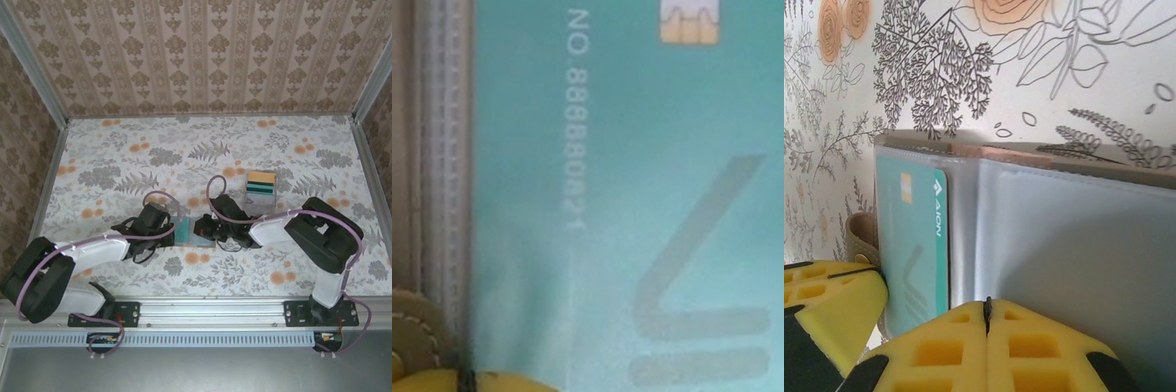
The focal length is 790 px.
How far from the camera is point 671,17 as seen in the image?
10.0cm

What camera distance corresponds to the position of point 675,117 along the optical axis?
0.332 ft

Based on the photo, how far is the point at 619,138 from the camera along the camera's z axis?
0.323 ft

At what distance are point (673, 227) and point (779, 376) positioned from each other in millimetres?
27

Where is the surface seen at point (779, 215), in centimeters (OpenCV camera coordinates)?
(2.4, 0.2, 10.9)

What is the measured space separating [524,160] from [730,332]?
37 mm

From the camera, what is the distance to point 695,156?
103 millimetres

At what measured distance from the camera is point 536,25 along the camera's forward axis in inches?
3.64

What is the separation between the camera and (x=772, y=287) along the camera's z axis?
0.111m

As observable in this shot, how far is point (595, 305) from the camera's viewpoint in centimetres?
10.0

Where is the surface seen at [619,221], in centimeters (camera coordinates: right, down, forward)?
(0.4, 0.3, 10.0)

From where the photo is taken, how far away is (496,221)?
94 millimetres

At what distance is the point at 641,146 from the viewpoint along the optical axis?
10.0 cm

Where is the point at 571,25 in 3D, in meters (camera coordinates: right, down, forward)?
(-0.002, -0.020, 0.094)

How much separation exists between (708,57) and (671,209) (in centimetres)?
2.0

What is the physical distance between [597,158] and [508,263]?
17mm

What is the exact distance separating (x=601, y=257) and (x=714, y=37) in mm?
31
